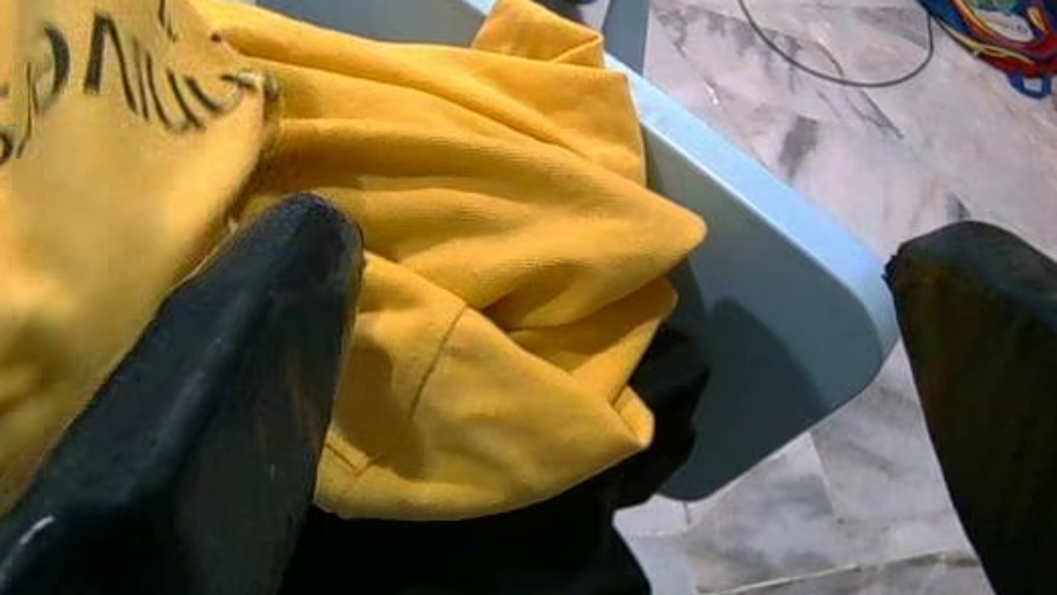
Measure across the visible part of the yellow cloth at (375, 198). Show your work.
True size ≈ 17.7 cm
Opposite edges: (12, 159), (701, 234)
Size in pixels = sqrt((701 - 12)^2 + (234 - 159)^2) = 693 px
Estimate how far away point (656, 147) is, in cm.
32.5
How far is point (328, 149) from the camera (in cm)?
23.9
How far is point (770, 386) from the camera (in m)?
0.34
